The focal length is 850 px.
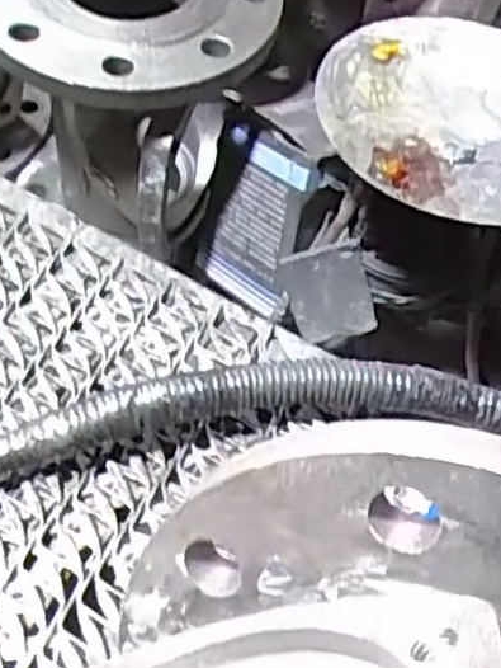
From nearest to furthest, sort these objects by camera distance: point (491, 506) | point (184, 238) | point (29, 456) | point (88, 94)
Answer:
point (491, 506)
point (29, 456)
point (88, 94)
point (184, 238)

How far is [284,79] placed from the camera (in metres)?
0.617

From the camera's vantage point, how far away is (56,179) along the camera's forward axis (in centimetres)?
68.7

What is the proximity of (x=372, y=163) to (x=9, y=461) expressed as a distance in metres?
0.232

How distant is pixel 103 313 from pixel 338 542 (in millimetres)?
235

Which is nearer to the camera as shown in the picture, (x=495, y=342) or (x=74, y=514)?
(x=74, y=514)

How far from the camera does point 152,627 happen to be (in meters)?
0.261

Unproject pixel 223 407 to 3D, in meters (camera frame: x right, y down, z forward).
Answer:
(-0.012, 0.032, 0.377)

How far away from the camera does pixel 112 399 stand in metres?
0.368

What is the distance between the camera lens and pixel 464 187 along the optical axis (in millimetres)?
444

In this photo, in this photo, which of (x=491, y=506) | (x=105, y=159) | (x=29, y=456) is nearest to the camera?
(x=491, y=506)

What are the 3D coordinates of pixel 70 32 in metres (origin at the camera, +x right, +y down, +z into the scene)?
(-0.105, -0.176, 0.498)

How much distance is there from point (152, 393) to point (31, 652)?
4.44 inches

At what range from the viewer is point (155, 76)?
491 millimetres

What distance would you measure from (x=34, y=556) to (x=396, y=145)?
274 mm

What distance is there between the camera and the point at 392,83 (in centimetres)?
48.3

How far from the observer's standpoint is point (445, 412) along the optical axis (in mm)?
390

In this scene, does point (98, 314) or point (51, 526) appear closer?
point (51, 526)

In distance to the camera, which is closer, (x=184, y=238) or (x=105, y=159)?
(x=105, y=159)

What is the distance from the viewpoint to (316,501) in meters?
0.219

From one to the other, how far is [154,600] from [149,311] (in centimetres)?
19.5

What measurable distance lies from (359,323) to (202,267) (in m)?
0.148

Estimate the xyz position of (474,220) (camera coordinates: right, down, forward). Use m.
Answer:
(0.115, -0.058, 0.433)
